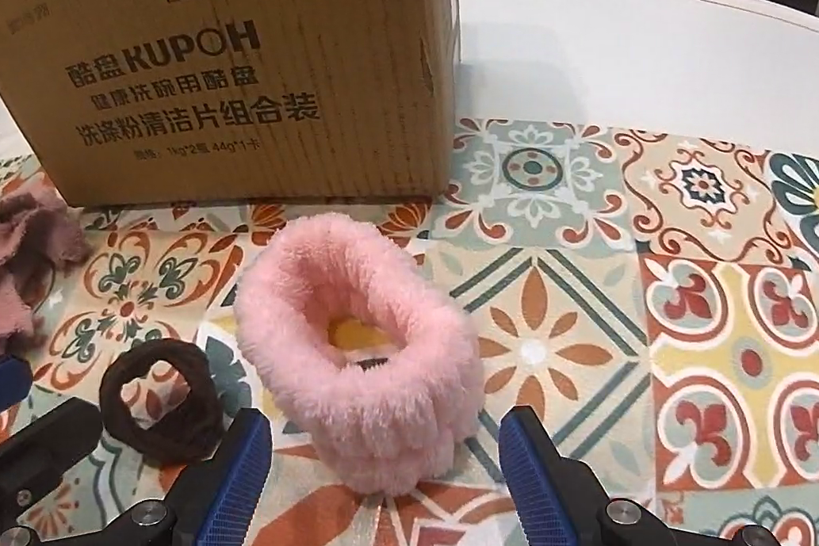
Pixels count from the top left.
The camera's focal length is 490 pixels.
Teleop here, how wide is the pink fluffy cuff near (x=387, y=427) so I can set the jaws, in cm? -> 5.1 cm
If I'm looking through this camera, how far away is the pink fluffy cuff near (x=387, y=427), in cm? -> 11.5 cm
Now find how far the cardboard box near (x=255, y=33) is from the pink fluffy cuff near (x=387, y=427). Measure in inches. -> 5.5 in
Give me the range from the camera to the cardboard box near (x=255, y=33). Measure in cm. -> 15.5 cm
